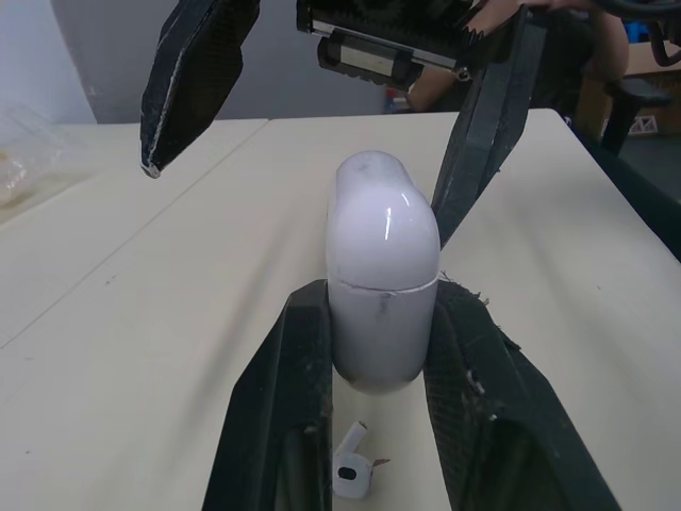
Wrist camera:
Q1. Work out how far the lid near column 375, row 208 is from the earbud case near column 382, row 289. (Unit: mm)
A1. 14

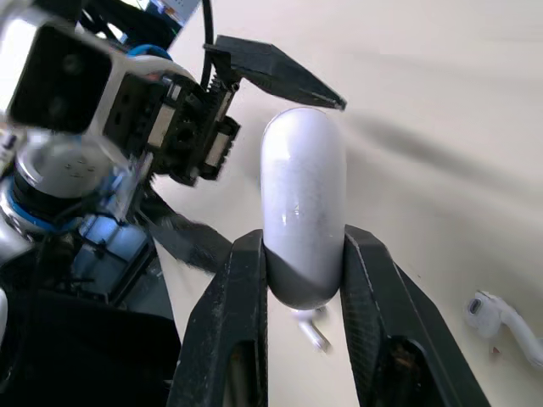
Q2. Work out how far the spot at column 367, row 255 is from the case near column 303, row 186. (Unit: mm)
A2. 22

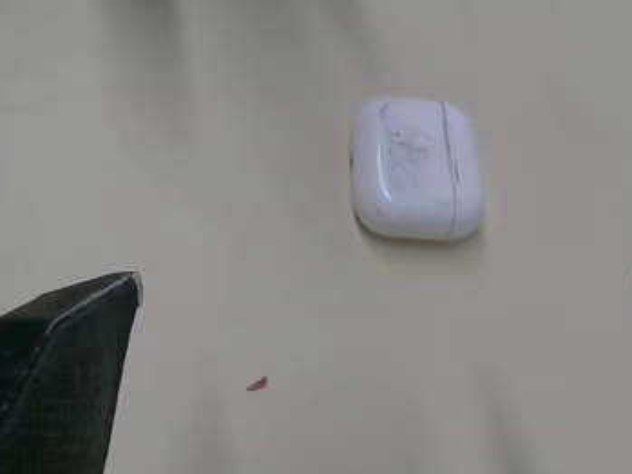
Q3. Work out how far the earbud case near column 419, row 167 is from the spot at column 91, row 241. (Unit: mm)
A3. 106

